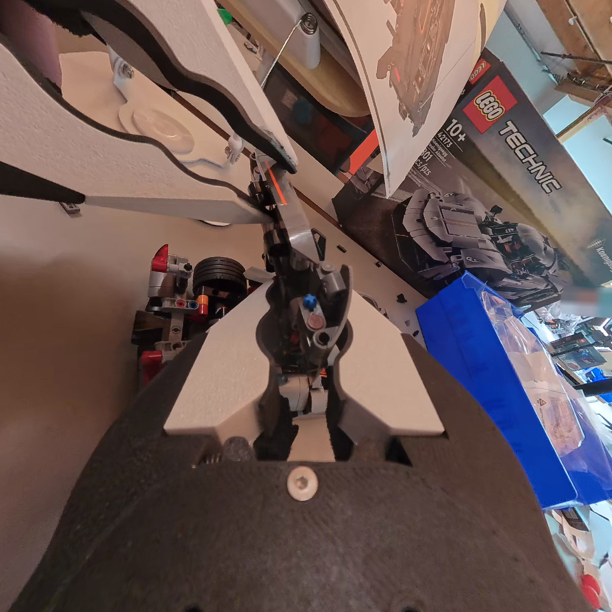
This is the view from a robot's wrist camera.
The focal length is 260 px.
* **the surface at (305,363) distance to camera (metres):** 0.103
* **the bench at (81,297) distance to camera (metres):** 0.176
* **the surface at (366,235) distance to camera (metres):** 0.451
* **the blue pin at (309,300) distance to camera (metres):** 0.093
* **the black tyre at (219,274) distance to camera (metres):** 0.195
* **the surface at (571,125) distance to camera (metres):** 4.951
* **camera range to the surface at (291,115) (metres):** 1.047
